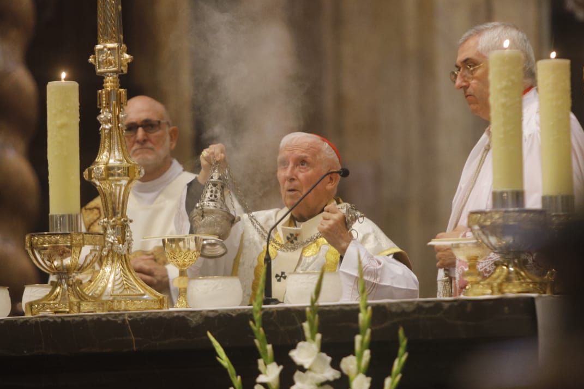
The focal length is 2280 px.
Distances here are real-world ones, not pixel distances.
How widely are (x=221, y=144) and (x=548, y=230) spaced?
10055 millimetres

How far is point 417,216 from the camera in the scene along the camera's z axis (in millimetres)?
11132

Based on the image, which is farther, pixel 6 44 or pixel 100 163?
pixel 6 44

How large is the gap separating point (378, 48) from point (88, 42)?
153 centimetres

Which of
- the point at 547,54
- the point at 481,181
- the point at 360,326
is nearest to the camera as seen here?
the point at 360,326

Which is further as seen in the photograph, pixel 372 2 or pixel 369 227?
pixel 372 2

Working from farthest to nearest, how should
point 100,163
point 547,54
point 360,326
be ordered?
point 547,54, point 100,163, point 360,326

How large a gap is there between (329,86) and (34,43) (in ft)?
5.17

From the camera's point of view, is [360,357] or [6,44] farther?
[6,44]

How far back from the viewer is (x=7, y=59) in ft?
37.9

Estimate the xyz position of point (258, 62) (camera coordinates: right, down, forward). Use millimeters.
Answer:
(-170, -663, 11422)

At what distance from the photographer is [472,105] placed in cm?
729

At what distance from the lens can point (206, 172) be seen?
835cm

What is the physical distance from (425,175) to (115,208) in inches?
266

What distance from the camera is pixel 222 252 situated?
552 centimetres

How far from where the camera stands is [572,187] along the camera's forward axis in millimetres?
3888

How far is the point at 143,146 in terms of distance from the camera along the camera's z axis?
10565 millimetres

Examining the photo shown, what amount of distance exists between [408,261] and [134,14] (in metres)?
4.49

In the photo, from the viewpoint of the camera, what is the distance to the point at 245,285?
7894mm

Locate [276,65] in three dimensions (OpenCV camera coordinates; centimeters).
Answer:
(-8, -65, 1141)

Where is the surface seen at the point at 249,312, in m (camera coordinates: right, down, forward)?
(-0.07, 0.18, 3.55)

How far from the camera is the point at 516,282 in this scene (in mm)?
3782

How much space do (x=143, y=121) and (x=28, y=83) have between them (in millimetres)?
1180
